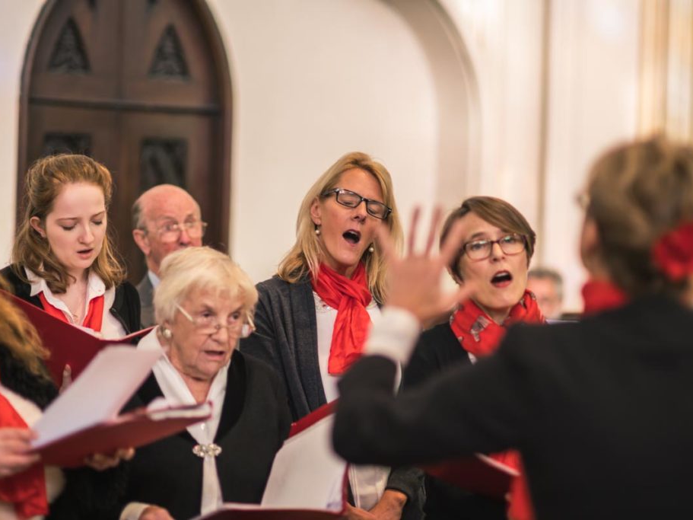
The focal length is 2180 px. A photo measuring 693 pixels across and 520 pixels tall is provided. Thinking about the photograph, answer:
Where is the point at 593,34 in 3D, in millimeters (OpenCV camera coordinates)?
(1641, -1495, 14481)

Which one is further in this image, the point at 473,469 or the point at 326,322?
the point at 326,322

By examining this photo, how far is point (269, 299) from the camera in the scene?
22.4 ft

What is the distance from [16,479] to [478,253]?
2.11 m

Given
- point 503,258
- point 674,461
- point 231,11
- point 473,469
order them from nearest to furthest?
point 674,461 < point 473,469 < point 503,258 < point 231,11

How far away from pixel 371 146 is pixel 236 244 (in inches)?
52.8

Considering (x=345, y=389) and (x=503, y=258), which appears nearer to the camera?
(x=345, y=389)

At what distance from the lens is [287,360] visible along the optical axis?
260 inches

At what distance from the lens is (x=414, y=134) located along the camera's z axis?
1414 centimetres

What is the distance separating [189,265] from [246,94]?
7.19 meters

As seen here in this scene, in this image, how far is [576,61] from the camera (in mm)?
14364

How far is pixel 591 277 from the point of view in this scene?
359 cm

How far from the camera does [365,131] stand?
44.9 ft

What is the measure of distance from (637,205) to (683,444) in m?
0.39

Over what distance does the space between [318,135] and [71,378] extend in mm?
7550

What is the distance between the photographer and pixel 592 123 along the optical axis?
14591mm

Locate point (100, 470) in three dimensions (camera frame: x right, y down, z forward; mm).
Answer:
(-569, 485, 5036)

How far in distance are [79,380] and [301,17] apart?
8.83 meters

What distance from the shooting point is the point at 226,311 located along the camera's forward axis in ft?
18.5

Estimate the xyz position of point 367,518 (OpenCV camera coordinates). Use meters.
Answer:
(0.06, 0.73, 6.16)

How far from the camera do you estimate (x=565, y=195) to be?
14325mm

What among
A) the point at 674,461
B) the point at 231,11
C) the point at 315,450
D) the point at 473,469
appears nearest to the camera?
the point at 674,461
